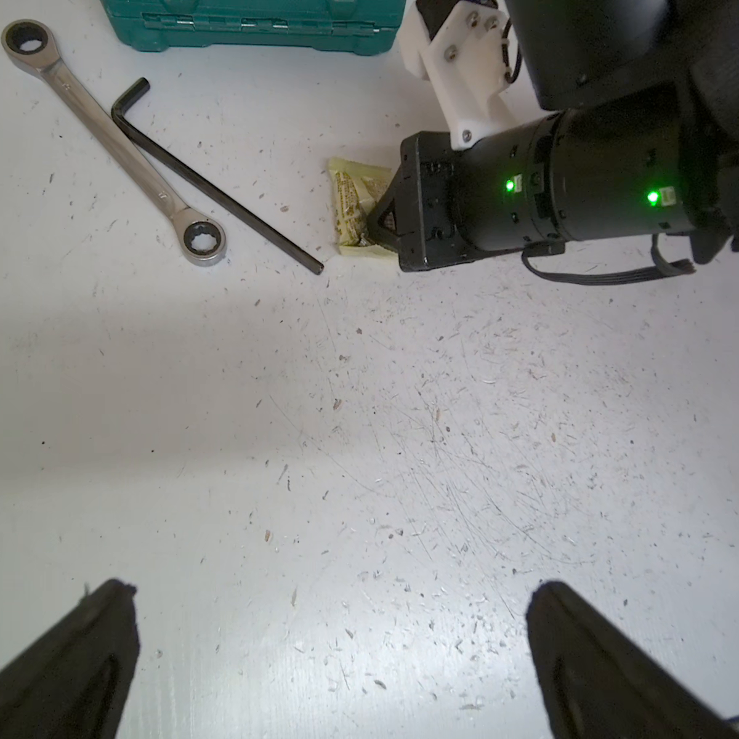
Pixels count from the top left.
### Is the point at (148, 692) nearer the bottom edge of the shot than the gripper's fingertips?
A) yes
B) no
A) yes

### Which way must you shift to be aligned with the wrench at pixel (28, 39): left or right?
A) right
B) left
B) left

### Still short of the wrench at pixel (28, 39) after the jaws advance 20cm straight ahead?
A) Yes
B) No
A) Yes

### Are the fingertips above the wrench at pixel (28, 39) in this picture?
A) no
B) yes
A) no

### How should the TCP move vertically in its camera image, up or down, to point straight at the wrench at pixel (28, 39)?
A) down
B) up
B) up

